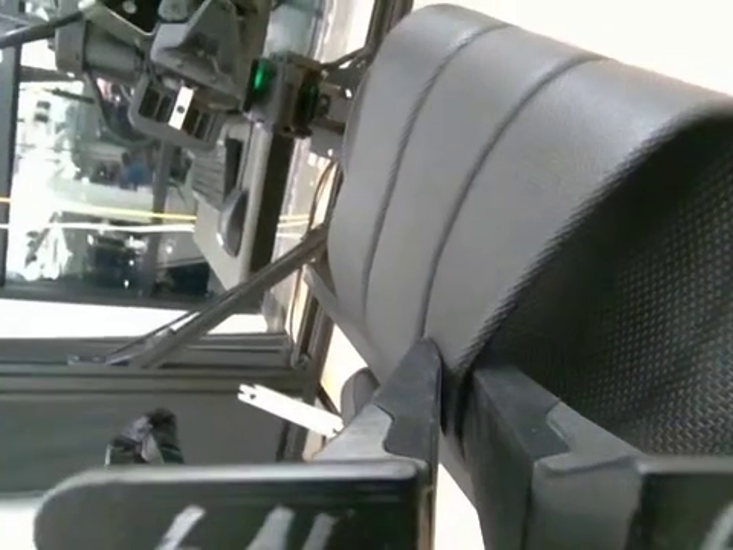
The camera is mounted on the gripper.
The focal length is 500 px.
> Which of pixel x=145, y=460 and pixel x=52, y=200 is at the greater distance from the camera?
Pixel x=52, y=200.
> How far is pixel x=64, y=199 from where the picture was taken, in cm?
Approximately 324 centimeters.
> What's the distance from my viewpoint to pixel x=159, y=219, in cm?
Approximately 350 centimeters.
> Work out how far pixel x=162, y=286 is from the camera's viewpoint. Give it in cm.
Approximately 370 centimeters.
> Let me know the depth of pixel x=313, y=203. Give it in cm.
Approximately 79 centimeters.
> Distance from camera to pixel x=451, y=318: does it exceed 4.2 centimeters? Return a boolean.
True
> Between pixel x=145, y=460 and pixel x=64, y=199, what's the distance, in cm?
Approximately 288 centimeters.
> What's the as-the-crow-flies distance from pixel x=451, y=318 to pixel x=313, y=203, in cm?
Approximately 71 centimeters.
